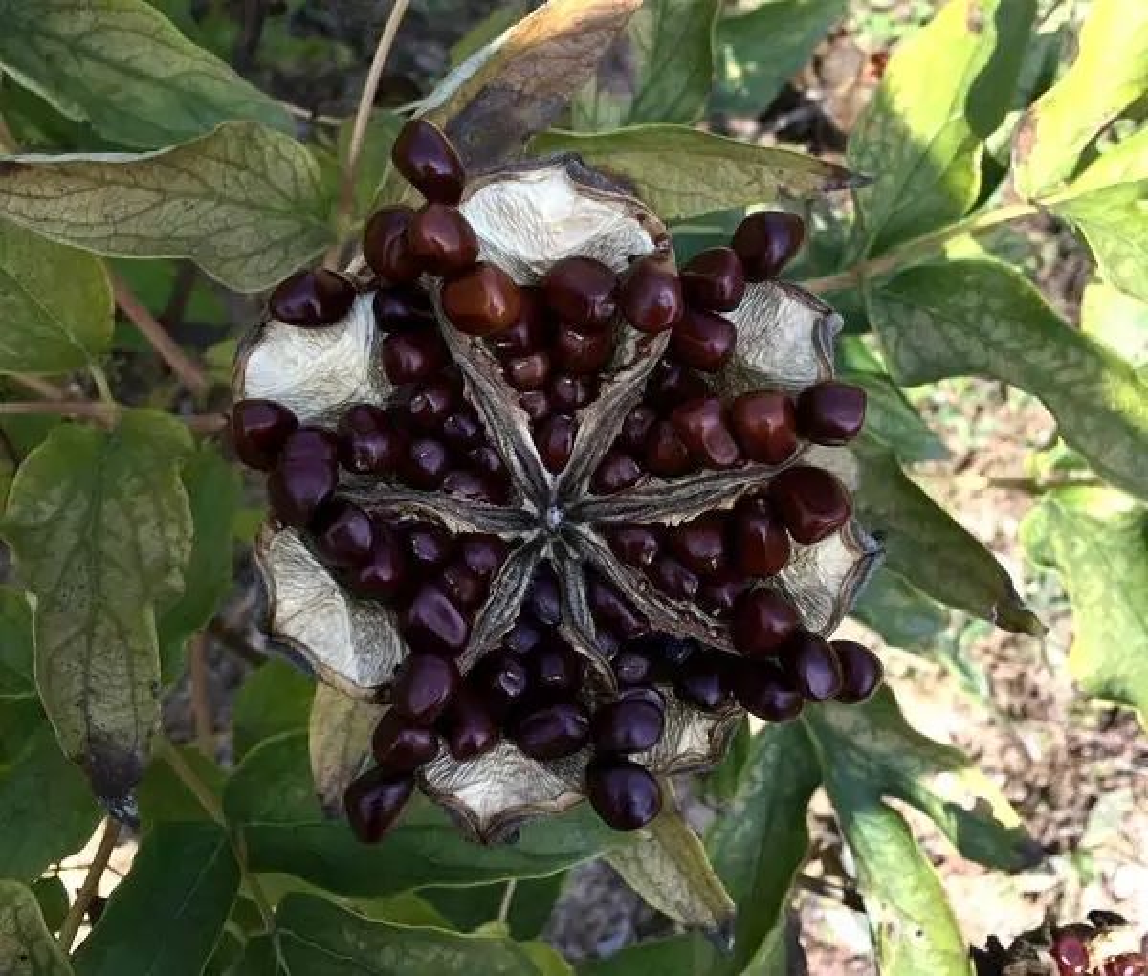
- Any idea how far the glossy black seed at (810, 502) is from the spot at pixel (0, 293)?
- I'd say 12cm.
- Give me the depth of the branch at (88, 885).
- Close to 31cm.
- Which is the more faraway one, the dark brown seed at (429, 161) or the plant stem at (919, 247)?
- The plant stem is the more distant one.
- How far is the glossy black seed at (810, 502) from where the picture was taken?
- It's about 26cm away.
